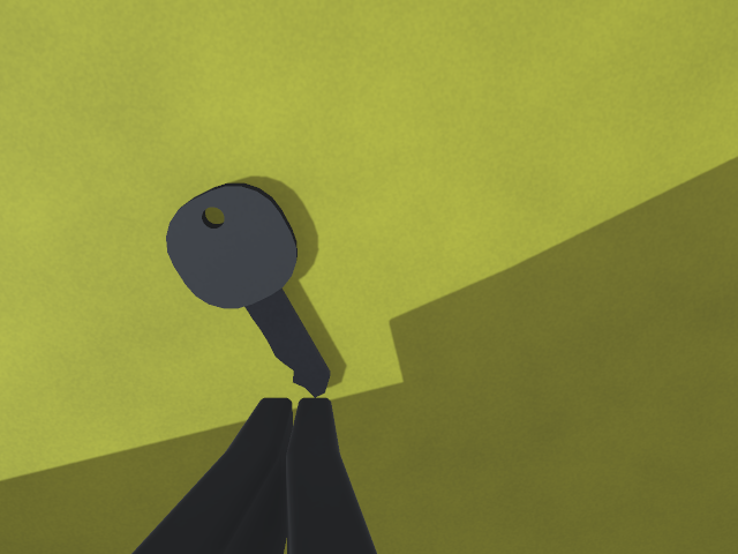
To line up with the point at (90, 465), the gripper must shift left.
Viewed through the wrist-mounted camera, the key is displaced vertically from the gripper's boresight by 3.1 cm up.
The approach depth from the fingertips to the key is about 1.2 cm.
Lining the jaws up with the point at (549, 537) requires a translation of 5.6 cm right and 3.6 cm down.
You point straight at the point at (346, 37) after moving 0.9 cm right and 7.1 cm up.
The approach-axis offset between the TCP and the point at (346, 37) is 0.8 cm.
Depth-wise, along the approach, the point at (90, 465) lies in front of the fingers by 2.2 cm.
